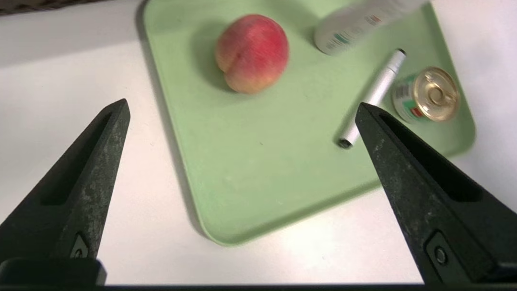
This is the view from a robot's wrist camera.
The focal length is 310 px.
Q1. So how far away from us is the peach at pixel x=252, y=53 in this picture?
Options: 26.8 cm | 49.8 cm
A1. 26.8 cm

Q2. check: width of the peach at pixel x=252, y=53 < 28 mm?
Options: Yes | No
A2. No

